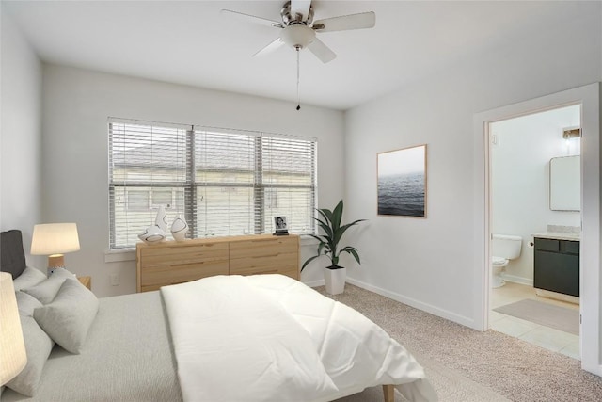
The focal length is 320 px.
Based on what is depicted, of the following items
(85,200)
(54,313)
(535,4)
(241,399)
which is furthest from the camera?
(85,200)

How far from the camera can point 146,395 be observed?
1.22 m

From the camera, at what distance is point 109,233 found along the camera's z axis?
335 centimetres

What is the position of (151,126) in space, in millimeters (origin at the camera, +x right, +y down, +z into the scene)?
(-1664, -829, 3562)

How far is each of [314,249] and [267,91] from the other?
7.29 ft

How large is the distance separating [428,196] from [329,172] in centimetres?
157

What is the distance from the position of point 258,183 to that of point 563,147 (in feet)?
13.5

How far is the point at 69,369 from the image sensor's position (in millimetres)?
1328

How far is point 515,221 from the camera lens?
4.68 m

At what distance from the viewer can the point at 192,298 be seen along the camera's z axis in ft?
6.77

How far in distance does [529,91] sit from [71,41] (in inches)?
150

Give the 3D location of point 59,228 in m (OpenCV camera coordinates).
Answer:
(-1.94, 0.22, 2.57)

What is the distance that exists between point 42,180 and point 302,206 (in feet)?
9.61

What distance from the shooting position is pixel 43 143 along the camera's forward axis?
3.07m

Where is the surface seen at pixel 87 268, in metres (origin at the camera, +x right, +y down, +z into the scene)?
(-2.19, 0.69, 3.26)

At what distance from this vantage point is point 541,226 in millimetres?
4410

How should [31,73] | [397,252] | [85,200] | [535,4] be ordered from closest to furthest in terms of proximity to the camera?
[535,4]
[31,73]
[85,200]
[397,252]

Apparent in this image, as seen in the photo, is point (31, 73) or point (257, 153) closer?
point (31, 73)

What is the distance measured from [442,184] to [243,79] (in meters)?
2.43

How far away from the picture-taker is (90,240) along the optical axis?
10.7ft

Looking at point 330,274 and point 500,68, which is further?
point 330,274

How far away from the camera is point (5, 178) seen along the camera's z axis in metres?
2.17
